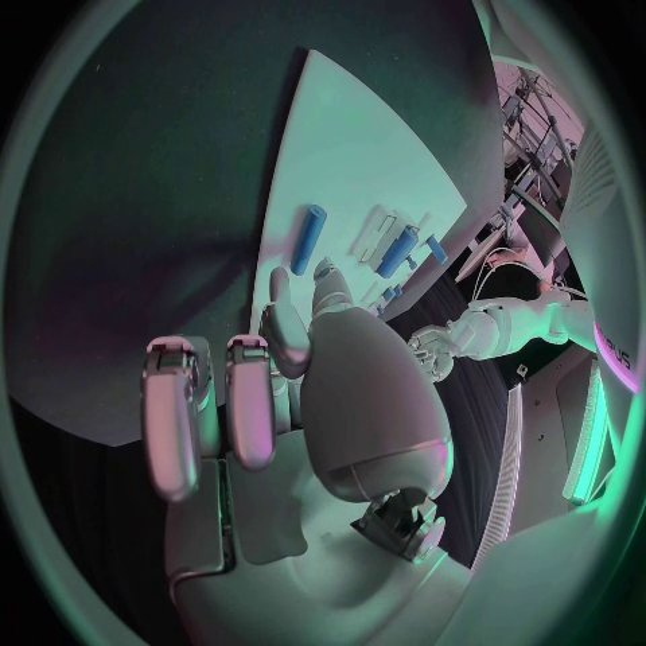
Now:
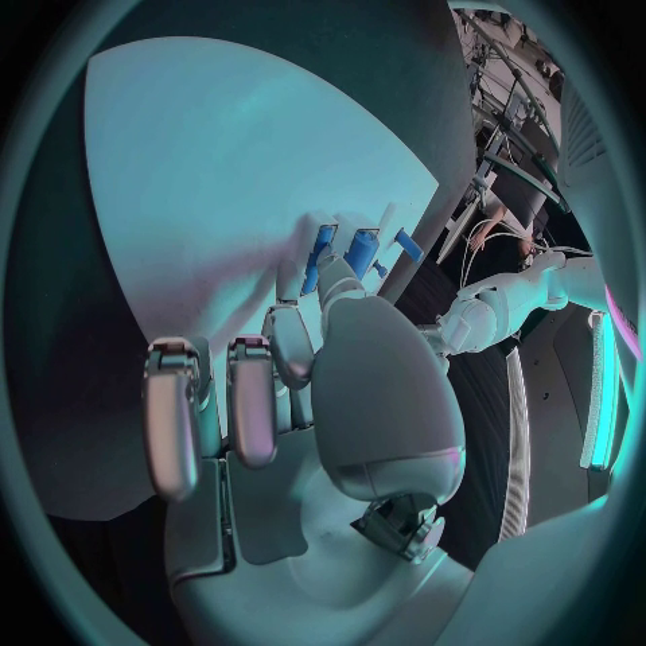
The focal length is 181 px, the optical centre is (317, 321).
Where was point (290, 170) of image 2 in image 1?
[379, 174]
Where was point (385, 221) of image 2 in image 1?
[423, 224]
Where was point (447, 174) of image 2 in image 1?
[475, 198]
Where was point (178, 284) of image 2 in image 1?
[298, 219]
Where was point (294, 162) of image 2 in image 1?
[382, 170]
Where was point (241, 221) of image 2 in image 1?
[346, 195]
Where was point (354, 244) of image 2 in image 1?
[403, 235]
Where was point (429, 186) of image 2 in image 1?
[458, 205]
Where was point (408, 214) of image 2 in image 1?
[439, 225]
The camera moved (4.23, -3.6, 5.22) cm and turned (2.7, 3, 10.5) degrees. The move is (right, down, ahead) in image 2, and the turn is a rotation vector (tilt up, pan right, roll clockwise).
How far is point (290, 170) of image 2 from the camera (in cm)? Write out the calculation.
In image 1: (379, 174)
Lens distortion: too large to triangulate
Estimated depth ≈ 8.5 cm
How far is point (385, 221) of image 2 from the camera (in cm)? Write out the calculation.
In image 1: (423, 224)
Lens distortion: too large to triangulate
Estimated depth ≈ 19.1 cm
